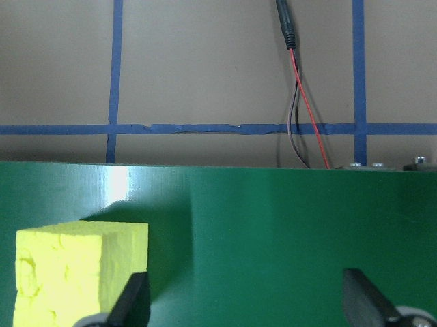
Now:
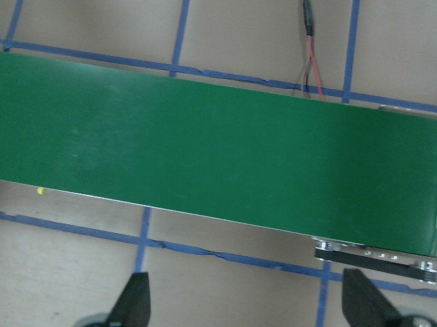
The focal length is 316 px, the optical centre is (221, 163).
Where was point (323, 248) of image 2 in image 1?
out of view
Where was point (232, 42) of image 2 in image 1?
[184, 79]
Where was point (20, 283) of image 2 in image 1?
out of view
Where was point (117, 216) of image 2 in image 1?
out of view
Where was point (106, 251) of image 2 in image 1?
out of view
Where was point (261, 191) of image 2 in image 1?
out of view
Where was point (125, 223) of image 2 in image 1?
out of view
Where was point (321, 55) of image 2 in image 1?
[314, 75]
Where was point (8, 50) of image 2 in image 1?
out of view
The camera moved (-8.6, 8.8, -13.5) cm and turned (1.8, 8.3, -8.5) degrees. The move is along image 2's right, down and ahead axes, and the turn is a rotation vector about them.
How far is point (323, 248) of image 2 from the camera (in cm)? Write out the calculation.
Same point in image 1: out of view, so can't triangulate
Depth by eye ≈ 36.4 cm
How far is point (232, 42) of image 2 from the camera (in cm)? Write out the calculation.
Same point in image 1: (184, 79)
Lens distortion: small
Corrected for the turn = (184, 79) rotated by (-1.8, -8.3, 8.5) degrees = (150, 80)
Disparity in x = 150 − 232 = -82 px
Pixels from centre = 150 − 221 = -71 px
Depth = (focal length × move right − pixels from centre × move ahead) ÷ disparity = (316 × (-8.6) − (-71) × (-13.5)) ÷ (-82) = (-2717.6 − 958.5) ÷ (-82) = -3676.1 ÷ (-82) = 44.8 cm
